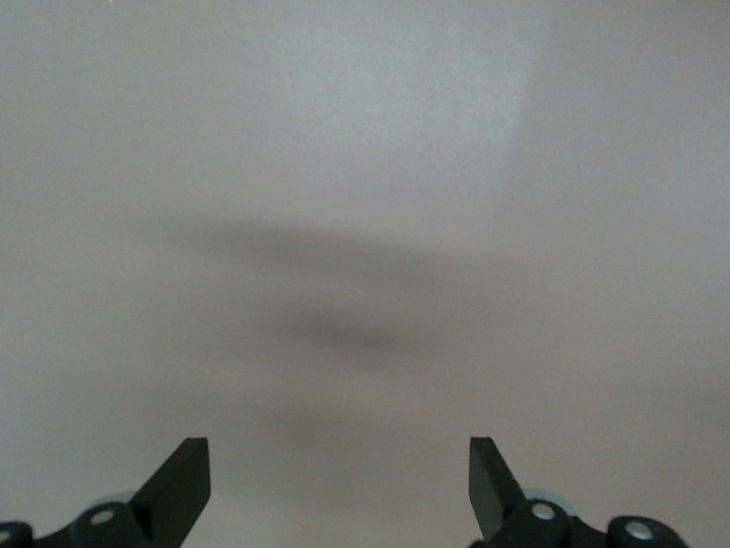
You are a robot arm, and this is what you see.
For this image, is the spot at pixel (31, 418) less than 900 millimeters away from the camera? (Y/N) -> Y
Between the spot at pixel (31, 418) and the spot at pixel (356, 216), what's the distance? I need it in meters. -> roughly 0.432 meters
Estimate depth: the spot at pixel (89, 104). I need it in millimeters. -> roughly 410 millimeters
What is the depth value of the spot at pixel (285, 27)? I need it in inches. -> roughly 15.6 inches
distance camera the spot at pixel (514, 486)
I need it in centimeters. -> roughly 11.7 centimeters
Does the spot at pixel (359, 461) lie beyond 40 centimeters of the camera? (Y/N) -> Y
